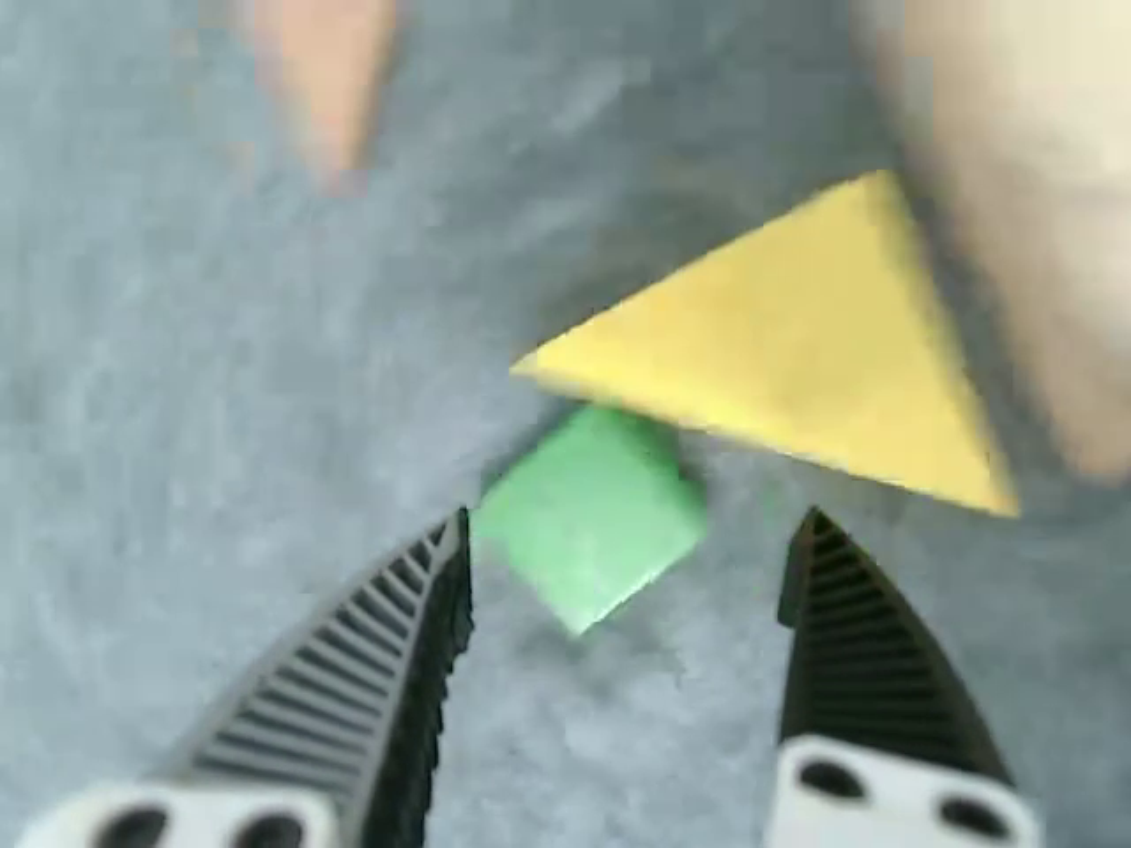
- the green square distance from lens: 0.15 m
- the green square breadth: 0.04 m
